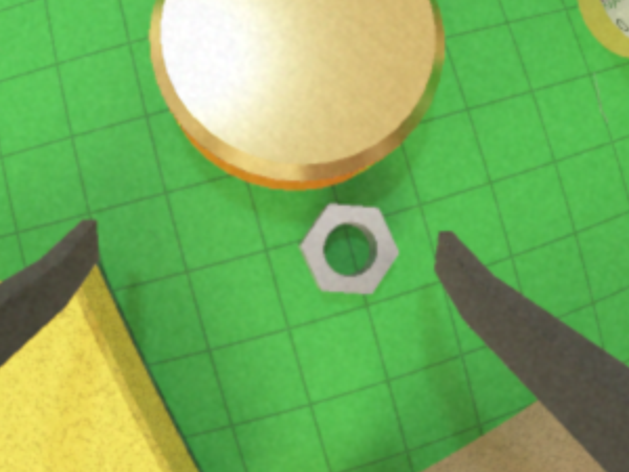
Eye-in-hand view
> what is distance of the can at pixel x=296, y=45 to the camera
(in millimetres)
~168 millimetres
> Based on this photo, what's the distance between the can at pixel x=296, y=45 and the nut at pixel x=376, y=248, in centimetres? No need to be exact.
~7 centimetres
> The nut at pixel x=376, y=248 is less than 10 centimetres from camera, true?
no
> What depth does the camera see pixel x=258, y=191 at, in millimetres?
~202 millimetres
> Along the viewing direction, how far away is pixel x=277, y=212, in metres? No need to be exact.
~0.20 metres
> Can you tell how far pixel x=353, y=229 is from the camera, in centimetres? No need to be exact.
~20 centimetres
